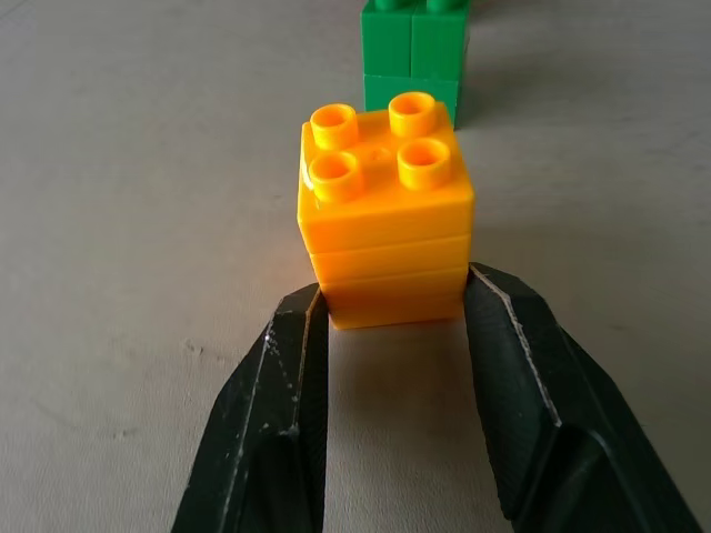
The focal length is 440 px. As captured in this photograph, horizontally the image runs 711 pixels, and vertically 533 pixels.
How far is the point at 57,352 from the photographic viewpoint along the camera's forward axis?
0.109 metres

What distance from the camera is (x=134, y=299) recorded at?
11.6 cm

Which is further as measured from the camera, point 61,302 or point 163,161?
point 163,161

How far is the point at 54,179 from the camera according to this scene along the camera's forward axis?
14.8cm

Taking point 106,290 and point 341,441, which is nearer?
point 341,441

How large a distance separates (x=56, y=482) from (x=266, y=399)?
64mm

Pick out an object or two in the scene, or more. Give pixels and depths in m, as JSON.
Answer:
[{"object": "green cube", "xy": [413, 56], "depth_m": 0.132}]

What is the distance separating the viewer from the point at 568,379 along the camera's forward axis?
0.201 feet

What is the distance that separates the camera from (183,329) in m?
0.110

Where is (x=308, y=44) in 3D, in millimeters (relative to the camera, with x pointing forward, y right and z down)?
(186, -20, -96)

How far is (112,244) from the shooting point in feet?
0.421

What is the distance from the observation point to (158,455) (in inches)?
3.67

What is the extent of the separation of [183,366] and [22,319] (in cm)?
5.0

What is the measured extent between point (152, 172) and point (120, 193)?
0.041ft

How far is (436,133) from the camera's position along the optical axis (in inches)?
3.51

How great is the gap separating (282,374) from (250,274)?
55 millimetres

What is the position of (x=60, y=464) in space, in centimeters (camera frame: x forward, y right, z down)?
(9.4, -6.4, 4.3)

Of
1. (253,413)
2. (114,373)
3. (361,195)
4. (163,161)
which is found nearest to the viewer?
(253,413)
